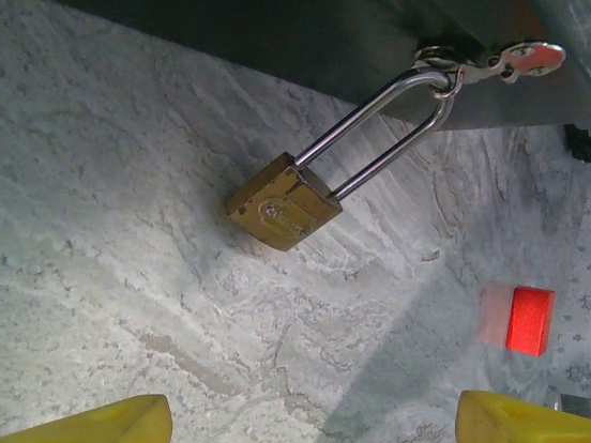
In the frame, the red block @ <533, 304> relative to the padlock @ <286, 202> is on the right.
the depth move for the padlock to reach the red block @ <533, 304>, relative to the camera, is farther
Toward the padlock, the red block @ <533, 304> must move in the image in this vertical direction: up.
